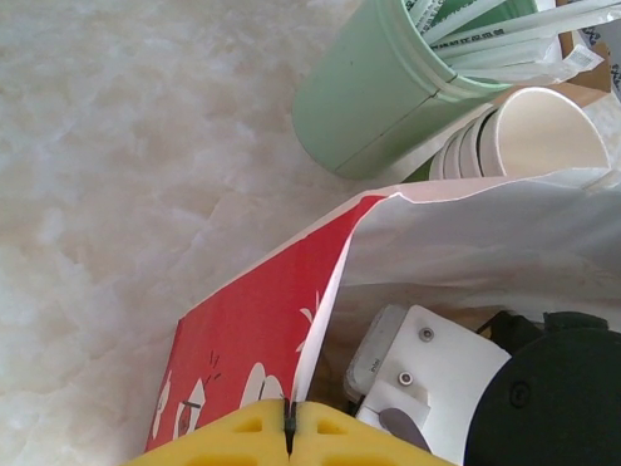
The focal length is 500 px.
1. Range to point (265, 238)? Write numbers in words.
thirty-eight centimetres
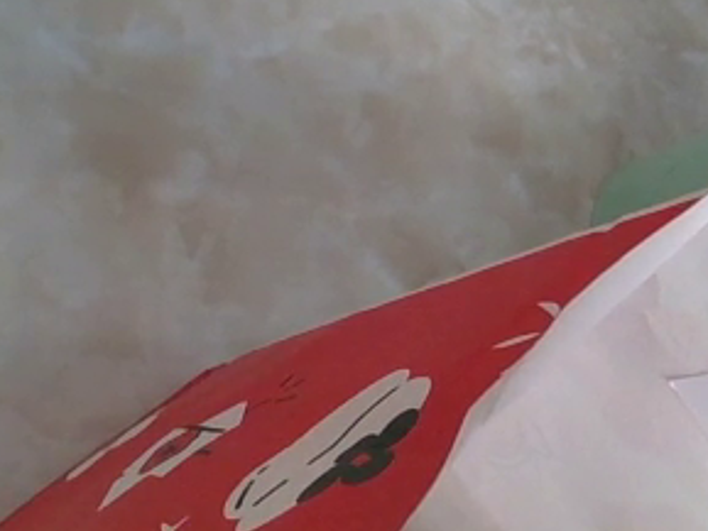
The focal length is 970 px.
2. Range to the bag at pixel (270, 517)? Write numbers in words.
fifteen centimetres
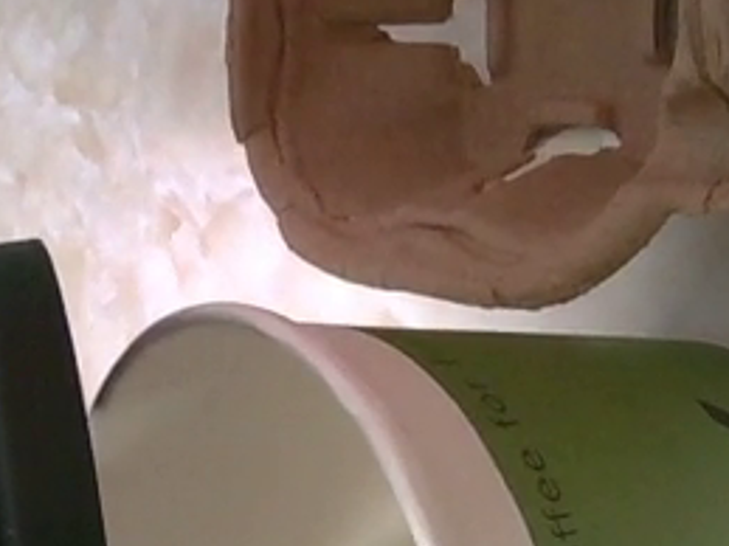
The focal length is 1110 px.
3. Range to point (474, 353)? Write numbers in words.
fourteen centimetres
